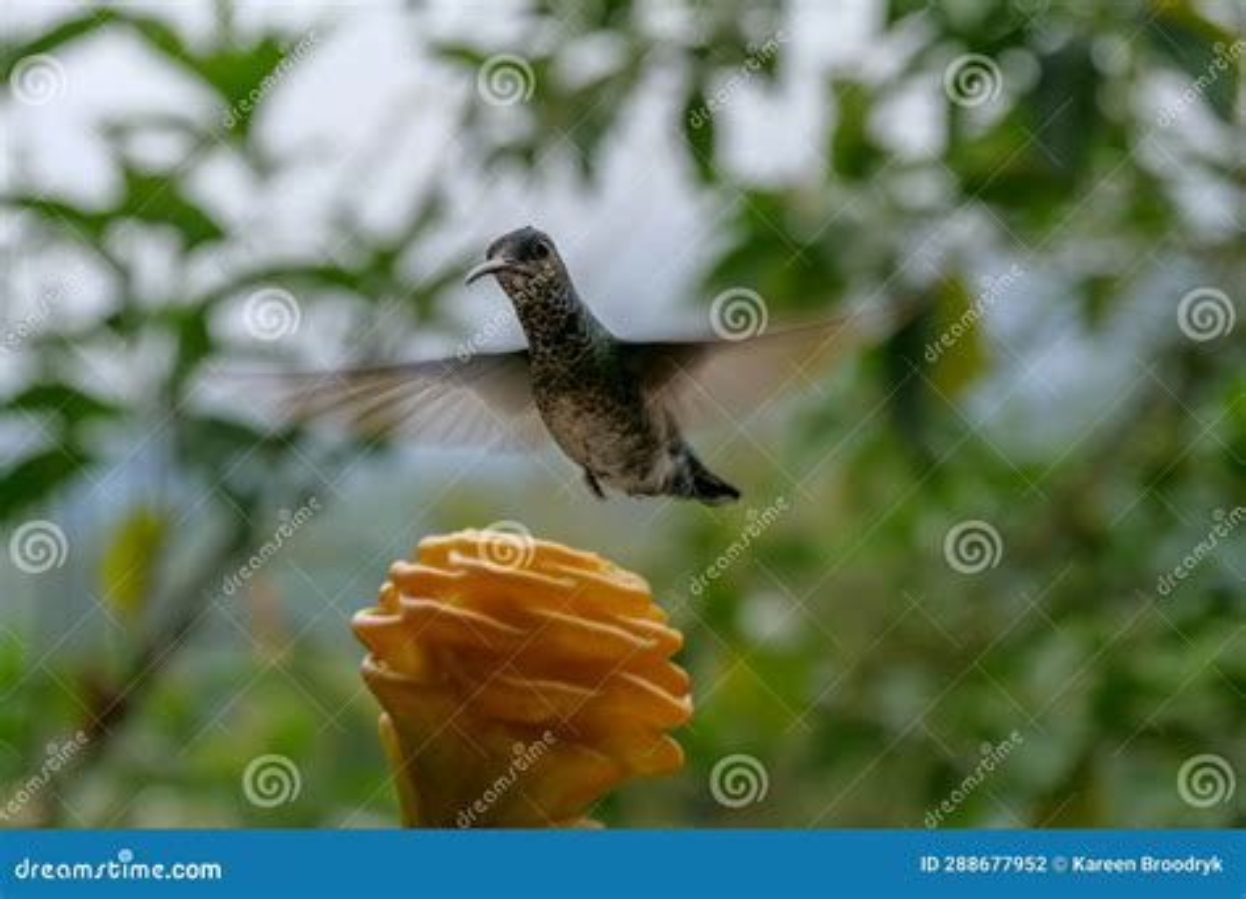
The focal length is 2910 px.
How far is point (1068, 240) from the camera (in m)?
0.869
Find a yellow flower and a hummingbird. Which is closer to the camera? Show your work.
Yellow flower: at (519, 682), depth ≈ 57.8 cm
Hummingbird: at (579, 385), depth ≈ 67.2 cm
Compare the depths: 57.8 < 67.2
Closer to the camera: yellow flower
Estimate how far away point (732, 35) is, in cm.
79.0
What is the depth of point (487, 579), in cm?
57.2
